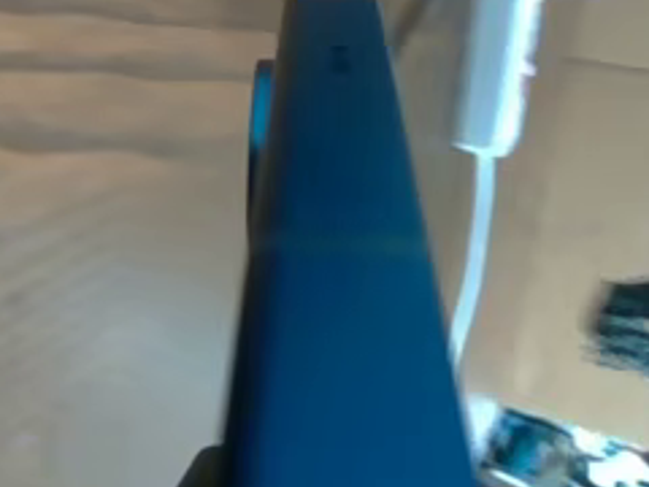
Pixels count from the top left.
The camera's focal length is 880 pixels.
(1) Give the depth of the socket at (496, 77) relative to the camera.
Solution: About 48.9 cm
(2) Give the depth of pixel (485, 1) relative to the camera.
Solution: About 47.7 cm
(3) Give the depth of pixel (79, 160) relative to the camera.
Solution: About 19.4 cm
(4) Give the depth of pixel (90, 355) relative to the camera.
Solution: About 21.6 cm
(5) Give the depth of pixel (201, 412) relative to the camera.
Solution: About 28.3 cm
(6) Give the depth of pixel (50, 247) relative to the camera.
Solution: About 19.1 cm
